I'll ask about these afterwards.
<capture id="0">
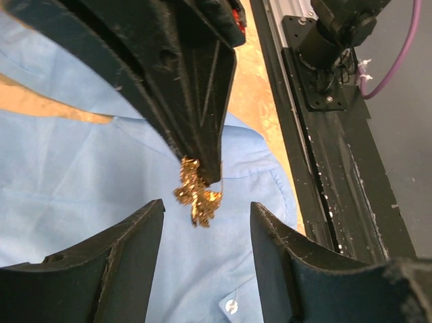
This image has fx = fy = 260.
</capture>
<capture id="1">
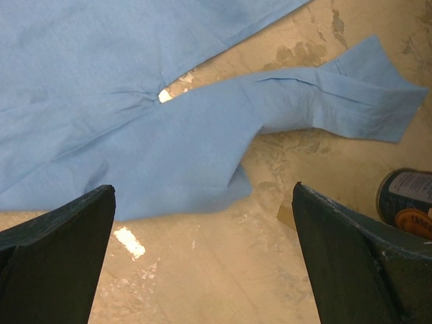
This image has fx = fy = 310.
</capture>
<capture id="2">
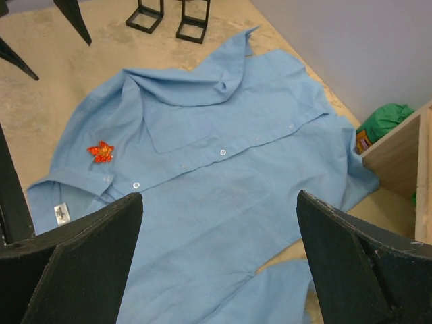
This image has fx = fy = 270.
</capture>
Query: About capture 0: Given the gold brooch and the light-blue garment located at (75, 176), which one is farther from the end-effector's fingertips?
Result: The light-blue garment.
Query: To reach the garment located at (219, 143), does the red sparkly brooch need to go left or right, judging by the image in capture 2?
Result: Right.
